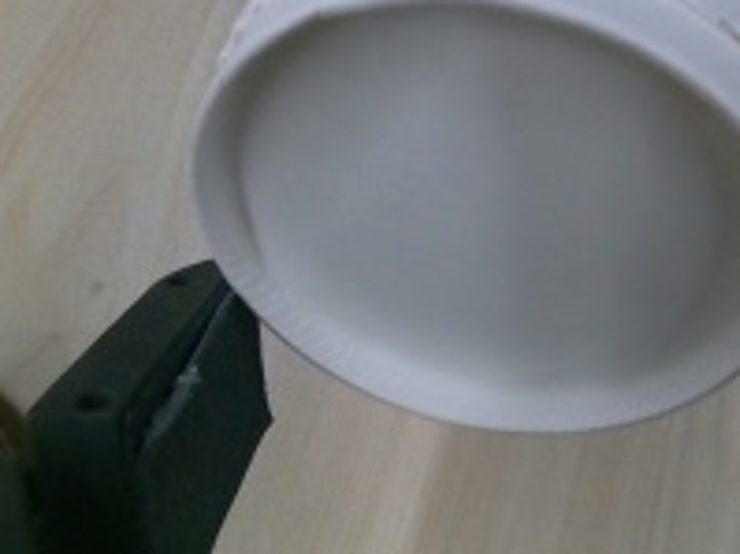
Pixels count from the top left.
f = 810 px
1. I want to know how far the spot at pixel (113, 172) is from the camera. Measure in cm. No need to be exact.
Roughly 21 centimeters.
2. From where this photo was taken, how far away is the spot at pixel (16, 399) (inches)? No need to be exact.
Maybe 8 inches.
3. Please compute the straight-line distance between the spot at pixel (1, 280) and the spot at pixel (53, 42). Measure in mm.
63 millimeters
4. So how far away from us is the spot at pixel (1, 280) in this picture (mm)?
It's about 208 millimeters away.
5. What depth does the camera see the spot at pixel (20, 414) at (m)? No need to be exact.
Approximately 0.20 meters.
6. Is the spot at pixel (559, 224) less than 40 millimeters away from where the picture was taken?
No.
